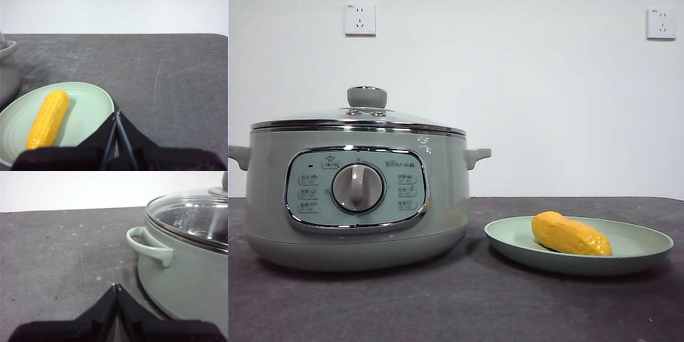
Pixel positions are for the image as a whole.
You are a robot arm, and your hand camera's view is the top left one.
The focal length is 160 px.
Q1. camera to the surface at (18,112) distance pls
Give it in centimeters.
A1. 30.6 cm

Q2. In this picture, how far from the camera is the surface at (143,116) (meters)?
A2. 0.299 m

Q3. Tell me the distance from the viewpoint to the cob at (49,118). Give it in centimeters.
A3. 25.0 cm

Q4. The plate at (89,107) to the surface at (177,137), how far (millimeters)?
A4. 169 mm

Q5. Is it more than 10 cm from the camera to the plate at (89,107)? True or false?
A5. True

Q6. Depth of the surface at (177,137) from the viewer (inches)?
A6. 10.1 in

